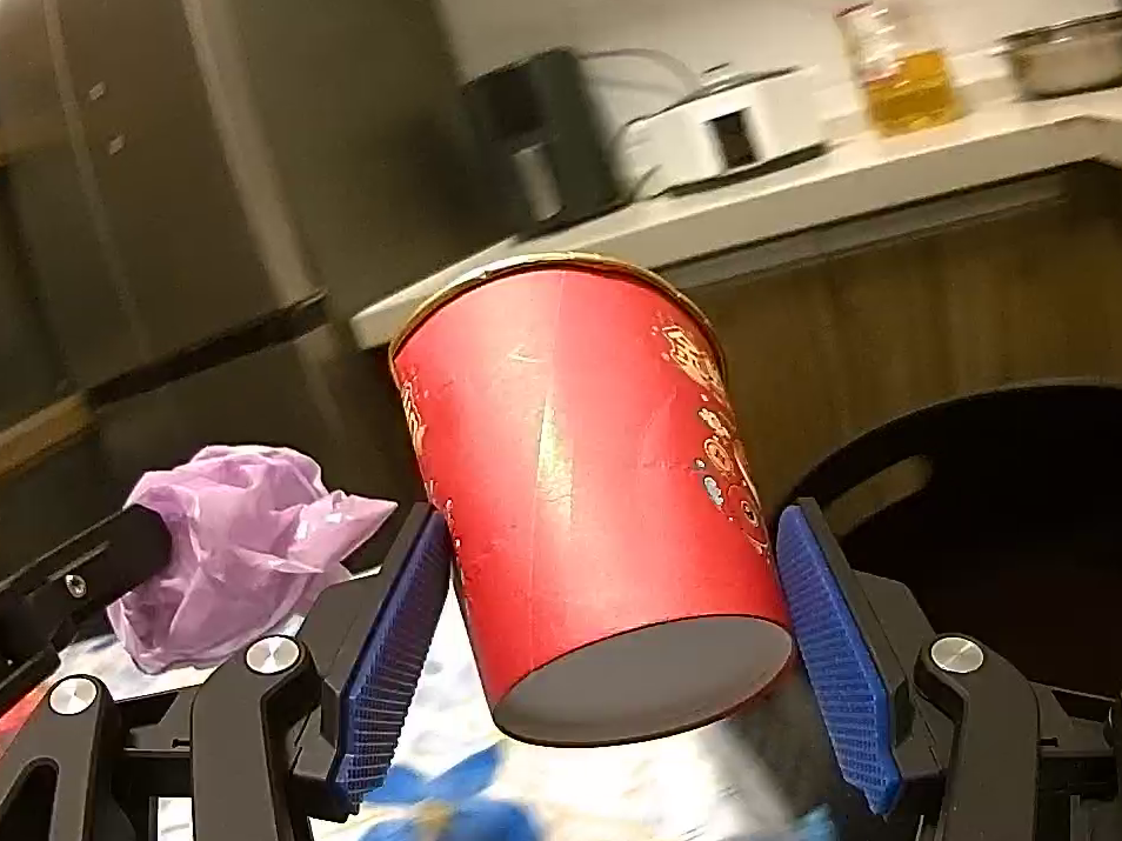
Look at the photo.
Estimate the true distance between the red paper cup at (560,385) and the tall fridge at (220,66). Use a full sentence.
Answer:
Taking depth into account, the red paper cup at (560,385) and the tall fridge at (220,66) are 93.8 centimeters apart.
Check whether the width of the red paper cup at (560,385) is under 3 centimeters.
Answer:
No
In this picture, how far from the camera is the red paper cup at (560,385)? Use a full sentence.
Answer:
The red paper cup at (560,385) is at a depth of 12.2 centimeters.
How much distance separates the camera from the black bin at (1089,528)? Use a full sentence.
Answer:
The camera's distance to the black bin at (1089,528) comes out to 30.9 centimeters.
From where this photo was taken, how far away is the tall fridge at (220,66)? Use a full sentence.
Answer:
The tall fridge at (220,66) lies at roughly 80.7 centimeters from the camera.
